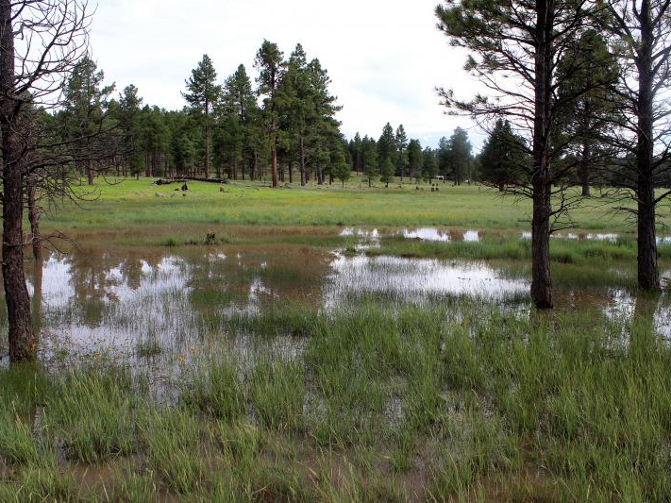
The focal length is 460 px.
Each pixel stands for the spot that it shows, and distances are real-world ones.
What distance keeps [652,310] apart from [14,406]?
11.3m

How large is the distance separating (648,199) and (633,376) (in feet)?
26.8

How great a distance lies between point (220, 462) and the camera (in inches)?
158

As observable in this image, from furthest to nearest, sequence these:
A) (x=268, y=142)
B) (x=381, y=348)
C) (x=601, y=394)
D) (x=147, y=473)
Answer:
(x=268, y=142) > (x=381, y=348) > (x=601, y=394) > (x=147, y=473)

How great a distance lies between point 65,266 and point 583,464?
654 inches

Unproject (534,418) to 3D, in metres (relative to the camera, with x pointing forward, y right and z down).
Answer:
(4.72, 2.03, 1.71)

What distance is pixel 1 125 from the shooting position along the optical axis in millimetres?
6472

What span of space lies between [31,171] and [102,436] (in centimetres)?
435

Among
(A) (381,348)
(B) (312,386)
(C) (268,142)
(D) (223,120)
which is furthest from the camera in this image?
(D) (223,120)

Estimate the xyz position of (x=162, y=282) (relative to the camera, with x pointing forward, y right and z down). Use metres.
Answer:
(13.36, -5.00, 0.90)

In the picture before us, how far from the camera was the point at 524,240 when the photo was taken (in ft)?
70.1

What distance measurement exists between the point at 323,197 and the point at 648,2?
120ft

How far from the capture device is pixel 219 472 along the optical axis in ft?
12.1

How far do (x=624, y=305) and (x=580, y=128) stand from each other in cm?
423

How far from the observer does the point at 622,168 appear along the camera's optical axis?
43.2 feet

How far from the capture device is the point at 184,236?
75.7ft

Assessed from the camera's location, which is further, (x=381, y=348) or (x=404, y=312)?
(x=404, y=312)

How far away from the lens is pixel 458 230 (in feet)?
91.8

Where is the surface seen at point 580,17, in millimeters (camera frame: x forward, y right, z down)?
(9764, 5188, -4949)

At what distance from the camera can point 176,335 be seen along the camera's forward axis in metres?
8.16

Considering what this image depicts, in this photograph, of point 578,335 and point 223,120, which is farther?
point 223,120

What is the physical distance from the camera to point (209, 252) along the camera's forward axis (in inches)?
764
